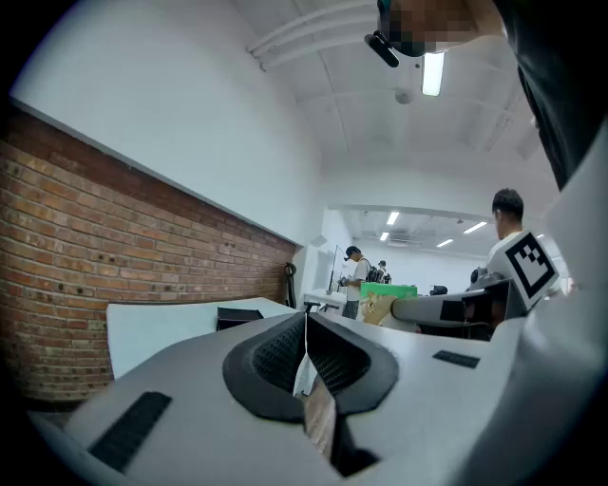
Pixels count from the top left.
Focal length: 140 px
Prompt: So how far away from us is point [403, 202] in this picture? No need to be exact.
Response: 172 centimetres.

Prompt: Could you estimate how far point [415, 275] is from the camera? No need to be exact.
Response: 510 centimetres.

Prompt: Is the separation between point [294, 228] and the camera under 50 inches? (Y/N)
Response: N.

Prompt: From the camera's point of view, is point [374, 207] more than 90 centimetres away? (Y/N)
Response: Y.

